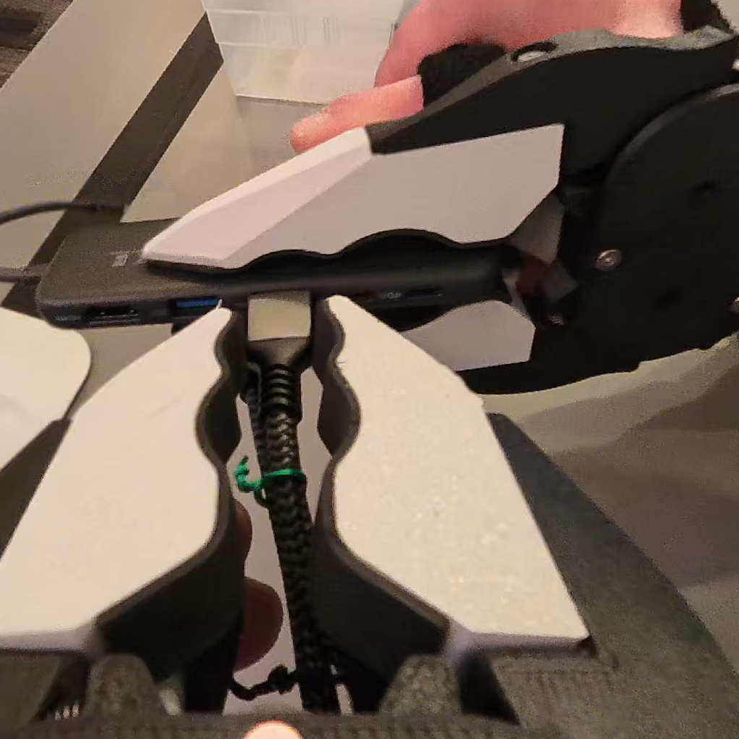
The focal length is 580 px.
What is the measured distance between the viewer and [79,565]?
0.07 metres

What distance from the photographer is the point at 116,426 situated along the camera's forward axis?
0.280ft

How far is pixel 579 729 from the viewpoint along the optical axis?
59 millimetres

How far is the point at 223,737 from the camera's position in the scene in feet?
0.16

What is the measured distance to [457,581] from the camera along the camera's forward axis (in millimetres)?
71

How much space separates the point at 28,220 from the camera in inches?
16.02

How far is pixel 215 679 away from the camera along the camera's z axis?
0.27 m

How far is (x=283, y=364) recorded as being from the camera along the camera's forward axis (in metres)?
0.13

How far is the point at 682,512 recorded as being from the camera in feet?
1.09
